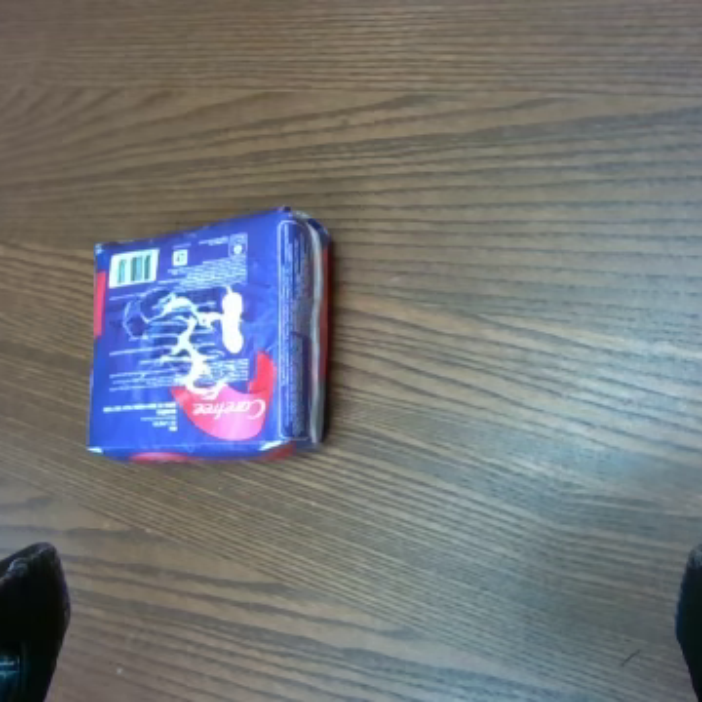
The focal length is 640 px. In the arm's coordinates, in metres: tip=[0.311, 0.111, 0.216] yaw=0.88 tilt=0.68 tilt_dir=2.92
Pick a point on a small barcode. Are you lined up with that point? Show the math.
Small barcode: at (133, 266)
Spot straight below the gripper: (531, 493)
Gap right in the picture: about -0.200 m
Gap up in the picture: about 0.118 m
Picture right, in the arm's axes = (cos(yaw), sin(yaw)) = (cos(0.88), sin(0.88)) = (0.637, 0.771)
Picture up, in the arm's axes = (-sin(yaw), cos(yaw)) = (-0.771, 0.637)
Move = gap right * picture right + gap up * picture up = -0.200 * (0.637, 0.771) + 0.118 * (-0.771, 0.637) = (-0.218, -0.079) m
Goal = tip + move = (0.311, 0.111) + (-0.218, -0.079) = (0.093, 0.032) m
Length of the move = sqrt((-0.218)^2 + (-0.079)^2) = 0.232 m
Lined up (within 0.02 m)? 0.232 >= 0.02, so no
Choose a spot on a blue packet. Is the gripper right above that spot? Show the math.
Blue packet: at (207, 387)
Spot straight below the gripper: (531, 493)
Gap right in the picture: about -0.148 m
Gap up in the picture: about 0.050 m
Picture right, in the arm's axes = (cos(yaw), sin(yaw)) = (cos(0.88), sin(0.88)) = (0.637, 0.771)
Picture up, in the arm's axes = (-sin(yaw), cos(yaw)) = (-0.771, 0.637)
Move = gap right * picture right + gap up * picture up = -0.148 * (0.637, 0.771) + 0.050 * (-0.771, 0.637) = (-0.133, -0.082) m
Goal = tip + move = (0.311, 0.111) + (-0.133, -0.082) = (0.178, 0.029) m
Length of the move = sqrt((-0.133)^2 + (-0.082)^2) = 0.156 m
Lined up (within 0.02 m)? 0.156 >= 0.02, so no
